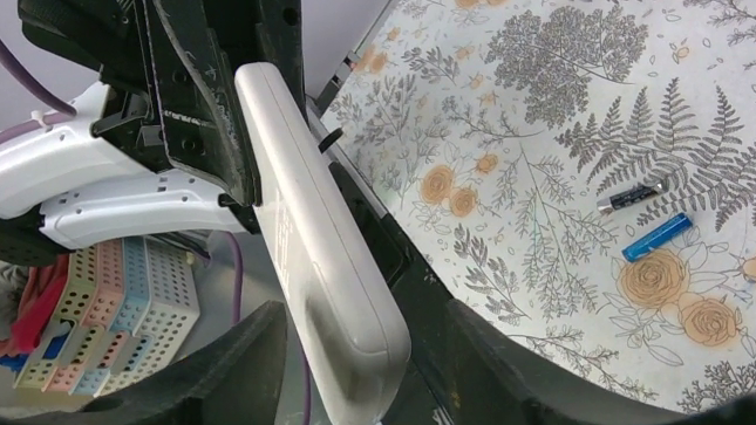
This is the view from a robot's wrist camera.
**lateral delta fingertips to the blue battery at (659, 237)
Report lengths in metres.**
Looks like 0.183 m right.

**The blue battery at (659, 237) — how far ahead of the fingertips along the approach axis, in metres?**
It's 0.125 m.

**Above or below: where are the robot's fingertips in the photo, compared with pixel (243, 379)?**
In the photo, the robot's fingertips are above pixel (243, 379).

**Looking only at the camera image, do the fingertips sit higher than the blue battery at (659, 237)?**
No.

